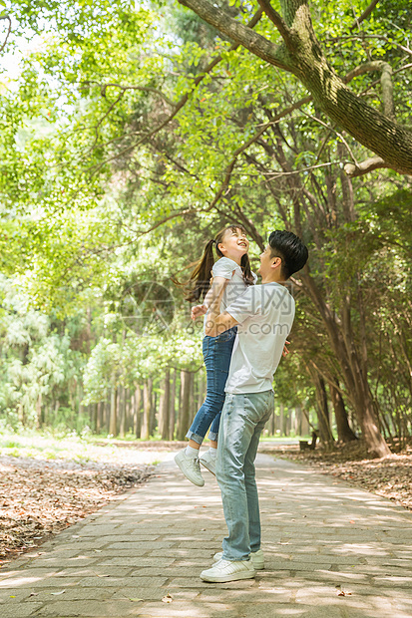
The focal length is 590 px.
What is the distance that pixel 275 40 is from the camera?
10.2 meters

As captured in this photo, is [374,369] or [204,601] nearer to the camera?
[204,601]

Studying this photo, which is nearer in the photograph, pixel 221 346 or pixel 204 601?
pixel 204 601

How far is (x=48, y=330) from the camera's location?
104 ft

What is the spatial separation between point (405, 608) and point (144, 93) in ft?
42.8

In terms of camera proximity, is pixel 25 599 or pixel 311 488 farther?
pixel 311 488

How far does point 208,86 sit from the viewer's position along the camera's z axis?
15094mm

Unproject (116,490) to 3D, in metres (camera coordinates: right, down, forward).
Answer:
(-1.37, 2.79, 9.09)

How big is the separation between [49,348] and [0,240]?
1462cm

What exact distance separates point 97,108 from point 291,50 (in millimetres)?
7834

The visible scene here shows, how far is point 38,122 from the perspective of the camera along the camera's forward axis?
3397 centimetres

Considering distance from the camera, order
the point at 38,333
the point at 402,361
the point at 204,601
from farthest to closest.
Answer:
the point at 38,333 > the point at 402,361 > the point at 204,601

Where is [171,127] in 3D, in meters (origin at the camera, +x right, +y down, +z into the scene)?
(-0.88, -4.61, 15.04)

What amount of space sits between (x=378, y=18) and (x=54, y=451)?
40.2 ft

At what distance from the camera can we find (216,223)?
16250 millimetres

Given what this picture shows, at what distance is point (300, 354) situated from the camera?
19.0m

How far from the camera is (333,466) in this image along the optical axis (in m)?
14.0

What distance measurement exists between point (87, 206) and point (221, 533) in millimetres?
8773

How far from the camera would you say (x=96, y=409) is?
3916 centimetres

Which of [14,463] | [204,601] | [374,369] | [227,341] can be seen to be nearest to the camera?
[204,601]

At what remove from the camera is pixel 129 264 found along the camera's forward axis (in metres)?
19.5

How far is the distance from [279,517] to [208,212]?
8.37m

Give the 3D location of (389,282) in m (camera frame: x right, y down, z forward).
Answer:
(3.97, -0.57, 12.85)
